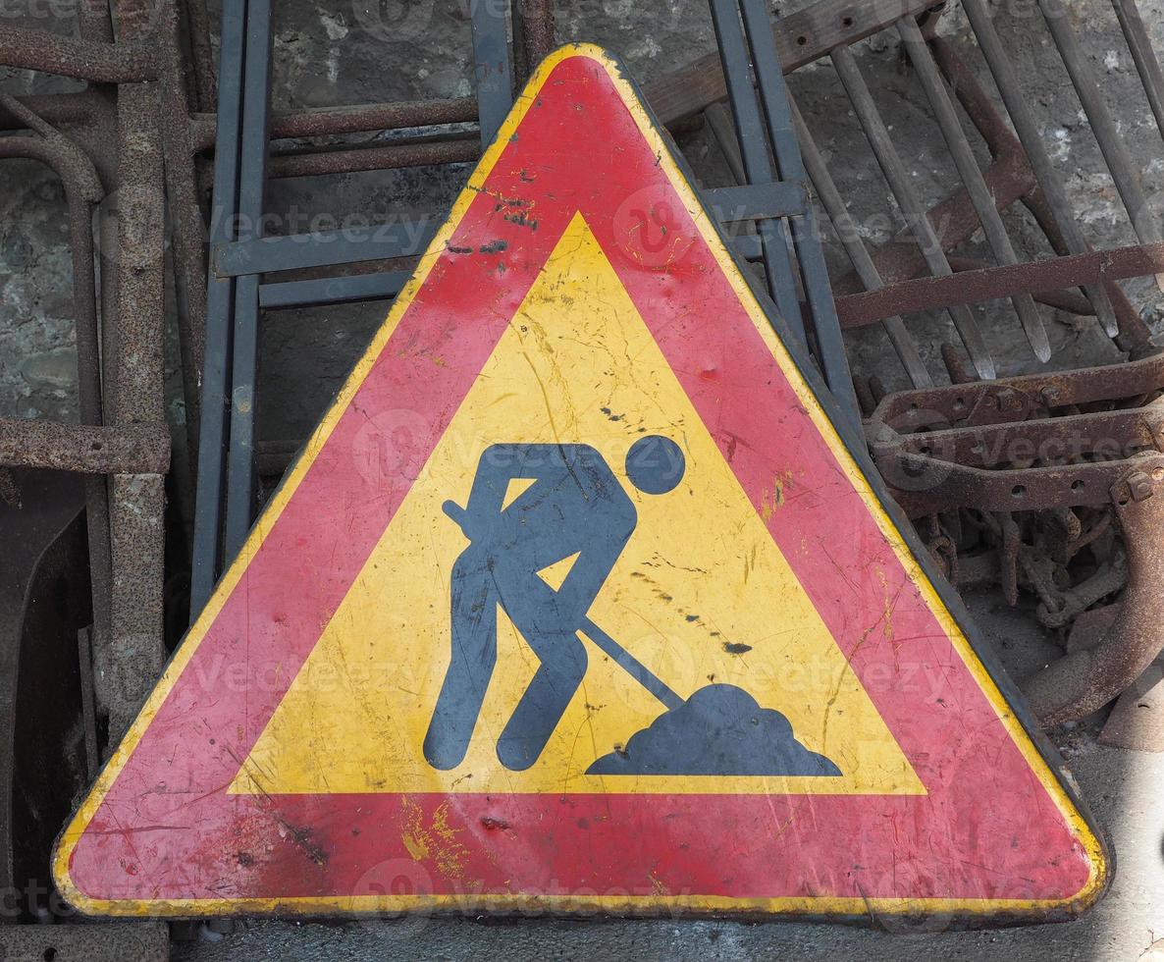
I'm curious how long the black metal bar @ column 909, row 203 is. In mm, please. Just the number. 326
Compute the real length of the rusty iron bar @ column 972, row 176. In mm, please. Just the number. 334
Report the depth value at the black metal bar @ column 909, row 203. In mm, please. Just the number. 1164
